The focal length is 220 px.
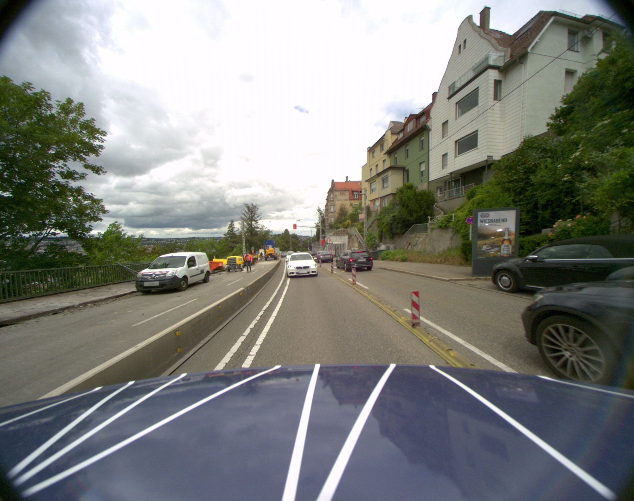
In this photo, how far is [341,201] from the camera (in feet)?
211

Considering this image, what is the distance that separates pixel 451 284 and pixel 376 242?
18.3 meters

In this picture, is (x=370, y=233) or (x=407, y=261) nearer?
(x=407, y=261)

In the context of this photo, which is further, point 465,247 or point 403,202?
point 403,202

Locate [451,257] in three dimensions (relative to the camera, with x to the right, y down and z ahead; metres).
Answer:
(8.02, 0.28, 13.43)

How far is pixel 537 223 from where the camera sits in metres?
11.1

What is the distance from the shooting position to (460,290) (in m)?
7.68

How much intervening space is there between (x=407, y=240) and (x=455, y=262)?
26.6 ft

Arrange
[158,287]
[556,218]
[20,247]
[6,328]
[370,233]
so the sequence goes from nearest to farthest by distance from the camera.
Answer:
[6,328], [158,287], [556,218], [20,247], [370,233]

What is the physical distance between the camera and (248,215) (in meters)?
67.7

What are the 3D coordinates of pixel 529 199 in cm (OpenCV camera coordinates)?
(1024, -261, 1080)

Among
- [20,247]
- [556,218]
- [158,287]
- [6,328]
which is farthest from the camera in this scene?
[20,247]

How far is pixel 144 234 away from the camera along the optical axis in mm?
23371

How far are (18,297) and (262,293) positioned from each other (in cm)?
1028

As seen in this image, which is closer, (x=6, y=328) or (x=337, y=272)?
(x=6, y=328)

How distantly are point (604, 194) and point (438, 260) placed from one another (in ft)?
32.0

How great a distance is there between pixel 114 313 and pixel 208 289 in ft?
14.1

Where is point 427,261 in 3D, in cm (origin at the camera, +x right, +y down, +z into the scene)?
(765, 59, 1558)

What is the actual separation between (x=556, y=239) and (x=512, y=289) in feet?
14.2

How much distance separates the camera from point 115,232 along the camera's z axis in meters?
21.5

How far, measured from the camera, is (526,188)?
1154cm

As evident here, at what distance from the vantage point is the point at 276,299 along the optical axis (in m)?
7.95

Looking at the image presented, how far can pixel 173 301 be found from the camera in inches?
334
